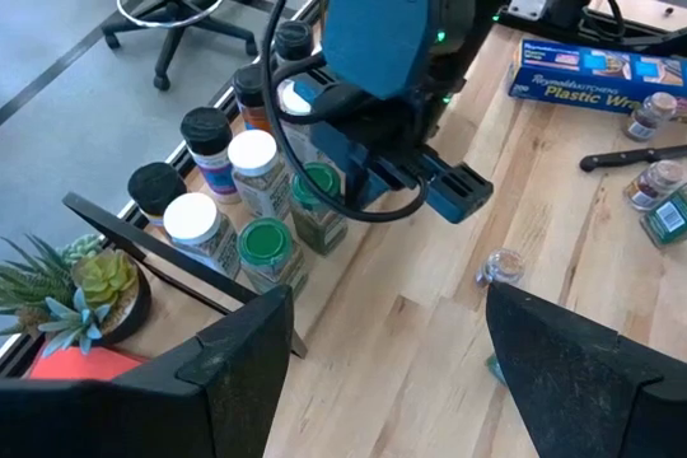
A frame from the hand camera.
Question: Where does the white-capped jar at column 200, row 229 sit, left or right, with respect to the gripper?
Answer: Left.

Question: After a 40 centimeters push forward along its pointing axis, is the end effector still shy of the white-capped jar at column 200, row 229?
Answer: No.

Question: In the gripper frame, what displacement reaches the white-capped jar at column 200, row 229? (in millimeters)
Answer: Left: 133 millimeters, down: 58 millimeters and forward: 223 millimeters.

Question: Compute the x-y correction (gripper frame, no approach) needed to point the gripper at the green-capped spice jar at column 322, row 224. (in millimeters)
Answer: Left: 36 millimeters and down: 71 millimeters.

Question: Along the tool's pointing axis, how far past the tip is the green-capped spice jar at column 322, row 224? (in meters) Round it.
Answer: 0.27 meters.

